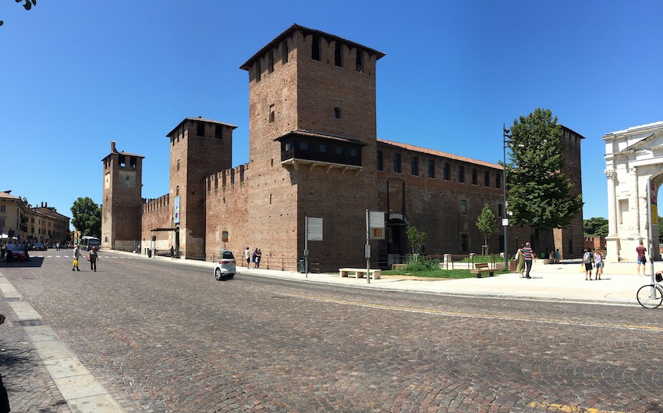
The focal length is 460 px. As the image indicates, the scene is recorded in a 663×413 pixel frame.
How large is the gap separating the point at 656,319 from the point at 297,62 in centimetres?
2868

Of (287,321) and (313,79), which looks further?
(313,79)

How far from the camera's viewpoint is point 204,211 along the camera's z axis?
53.1 m

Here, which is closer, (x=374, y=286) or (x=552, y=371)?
(x=552, y=371)

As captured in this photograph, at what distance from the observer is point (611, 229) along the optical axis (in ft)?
115

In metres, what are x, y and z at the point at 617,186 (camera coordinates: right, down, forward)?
(22.26, -1.52, 35.44)

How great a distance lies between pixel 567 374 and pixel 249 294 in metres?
11.9

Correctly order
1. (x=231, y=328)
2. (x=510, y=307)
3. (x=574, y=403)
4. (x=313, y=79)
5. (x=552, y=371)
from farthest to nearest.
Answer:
(x=313, y=79)
(x=510, y=307)
(x=231, y=328)
(x=552, y=371)
(x=574, y=403)

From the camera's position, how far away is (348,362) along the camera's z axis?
6.81m

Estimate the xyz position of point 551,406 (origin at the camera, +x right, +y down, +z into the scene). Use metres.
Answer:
(2.40, 2.18, 4.97)

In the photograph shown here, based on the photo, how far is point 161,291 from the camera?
16.7 metres

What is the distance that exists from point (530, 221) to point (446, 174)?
37.7 ft

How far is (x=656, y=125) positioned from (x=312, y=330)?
117ft

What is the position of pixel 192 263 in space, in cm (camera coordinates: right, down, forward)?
(-1349, 552, 4409)

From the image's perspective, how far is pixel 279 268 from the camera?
113 feet

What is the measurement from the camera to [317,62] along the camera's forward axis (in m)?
35.1

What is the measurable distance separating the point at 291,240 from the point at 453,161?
77.4 feet

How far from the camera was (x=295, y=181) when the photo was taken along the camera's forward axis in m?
33.0

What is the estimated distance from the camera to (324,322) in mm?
10289

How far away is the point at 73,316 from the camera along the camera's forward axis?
36.1ft

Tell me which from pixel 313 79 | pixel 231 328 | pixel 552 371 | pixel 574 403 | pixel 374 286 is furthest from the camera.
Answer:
pixel 313 79

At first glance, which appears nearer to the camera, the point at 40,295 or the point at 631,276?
the point at 40,295

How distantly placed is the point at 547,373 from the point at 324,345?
3.53m
